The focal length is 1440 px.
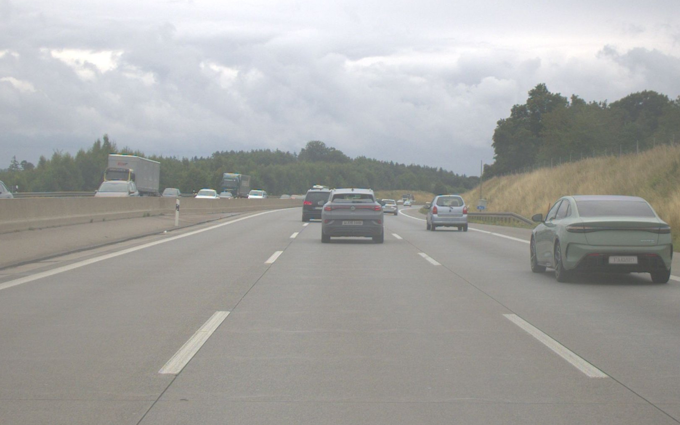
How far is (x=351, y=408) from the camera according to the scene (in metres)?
10.1

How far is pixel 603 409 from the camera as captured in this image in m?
10.1

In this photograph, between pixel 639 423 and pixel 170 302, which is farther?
pixel 170 302

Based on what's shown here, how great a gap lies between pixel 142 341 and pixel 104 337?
0.57m

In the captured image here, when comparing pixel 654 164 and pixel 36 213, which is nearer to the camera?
pixel 36 213

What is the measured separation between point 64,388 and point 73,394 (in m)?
0.37

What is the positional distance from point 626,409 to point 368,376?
8.03 ft

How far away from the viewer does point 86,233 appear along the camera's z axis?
40.8 metres

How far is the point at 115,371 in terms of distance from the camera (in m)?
12.0

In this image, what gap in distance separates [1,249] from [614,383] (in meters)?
21.2

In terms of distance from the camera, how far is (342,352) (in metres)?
13.4

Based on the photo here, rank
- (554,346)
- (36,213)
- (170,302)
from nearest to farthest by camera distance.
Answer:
(554,346), (170,302), (36,213)

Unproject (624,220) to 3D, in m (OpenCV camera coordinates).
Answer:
(4.38, 0.13, 22.28)

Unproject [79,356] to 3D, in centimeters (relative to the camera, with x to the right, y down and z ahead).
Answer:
(-234, 128, 1293)

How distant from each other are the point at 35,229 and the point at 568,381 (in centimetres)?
2853

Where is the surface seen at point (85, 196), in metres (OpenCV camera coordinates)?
(-8.36, -0.53, 47.30)

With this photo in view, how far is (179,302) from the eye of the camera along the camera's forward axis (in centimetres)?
1883

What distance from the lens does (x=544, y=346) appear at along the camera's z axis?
1400 centimetres

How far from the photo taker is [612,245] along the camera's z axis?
72.7ft

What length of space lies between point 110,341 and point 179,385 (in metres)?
3.34

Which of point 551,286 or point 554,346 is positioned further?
point 551,286

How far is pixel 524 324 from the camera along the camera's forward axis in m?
16.5

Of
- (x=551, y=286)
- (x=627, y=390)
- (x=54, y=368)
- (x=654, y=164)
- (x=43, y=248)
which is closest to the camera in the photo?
(x=627, y=390)
